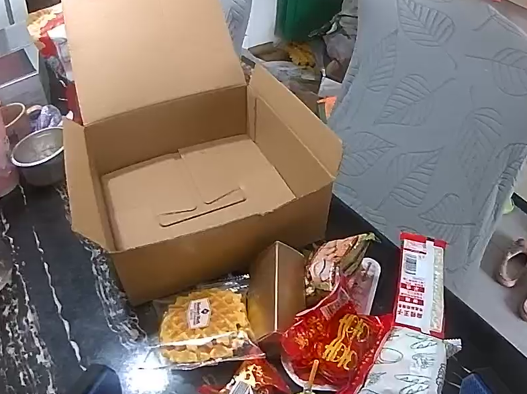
Question: If every pixel's y is replaced by the image height minus y, which side of the yellow waffle pack at 204,325 does the white pouch land on, left or right?
[A] right
[B] left
Answer: A

Question: Would pushing the white pouch away from the yellow waffle pack at 204,325 send it rightward in this image?
[A] no
[B] yes
Answer: B

Question: With y growing downward, would a filter keeping objects whose y is greater than the y of the white pouch keep the long red-and-white pack at 420,285?
[A] yes
[B] no
Answer: B

Question: The long red-and-white pack at 420,285 never gets reached by a sideways scan starting at the image centre if the scan goes which way, right or left?
[A] left
[B] right
Answer: A

